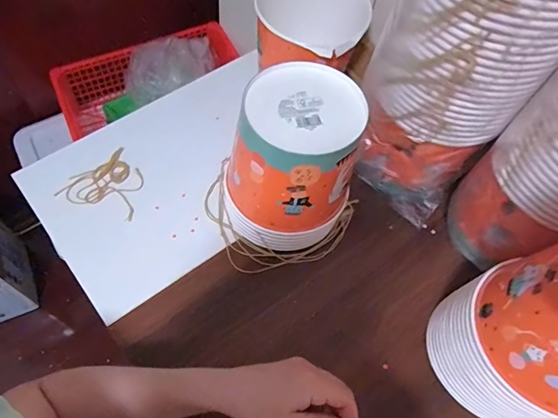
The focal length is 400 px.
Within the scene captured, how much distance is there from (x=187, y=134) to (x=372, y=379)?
439 mm

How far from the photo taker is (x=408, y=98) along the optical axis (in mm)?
472

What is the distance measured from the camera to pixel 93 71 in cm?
101.5

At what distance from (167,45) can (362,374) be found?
0.882m

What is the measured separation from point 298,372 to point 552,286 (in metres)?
0.216

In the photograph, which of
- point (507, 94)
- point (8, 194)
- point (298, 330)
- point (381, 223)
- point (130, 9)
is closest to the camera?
point (507, 94)

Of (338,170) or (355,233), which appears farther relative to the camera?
(355,233)

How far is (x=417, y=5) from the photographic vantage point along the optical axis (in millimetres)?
408

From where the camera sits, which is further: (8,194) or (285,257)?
(8,194)

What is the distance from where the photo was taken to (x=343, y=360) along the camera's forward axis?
0.471 meters

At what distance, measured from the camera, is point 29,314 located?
44.82 inches

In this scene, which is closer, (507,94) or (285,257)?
(507,94)

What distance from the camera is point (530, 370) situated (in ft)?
1.189

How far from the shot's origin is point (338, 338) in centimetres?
48.2

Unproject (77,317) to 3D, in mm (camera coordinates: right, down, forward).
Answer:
(-689, 373, 1249)

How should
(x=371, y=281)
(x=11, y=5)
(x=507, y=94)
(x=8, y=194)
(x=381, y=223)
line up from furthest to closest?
(x=8, y=194) → (x=11, y=5) → (x=381, y=223) → (x=371, y=281) → (x=507, y=94)

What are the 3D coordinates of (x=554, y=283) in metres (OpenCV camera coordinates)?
(0.218, 0.062, 0.342)

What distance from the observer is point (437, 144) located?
1.611 ft

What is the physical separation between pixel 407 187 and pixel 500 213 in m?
0.121

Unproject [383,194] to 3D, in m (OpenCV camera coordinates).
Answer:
(0.148, -0.018, 0.602)

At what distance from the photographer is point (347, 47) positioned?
0.575 metres

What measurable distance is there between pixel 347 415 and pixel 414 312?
0.232 metres

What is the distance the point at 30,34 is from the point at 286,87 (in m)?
0.755
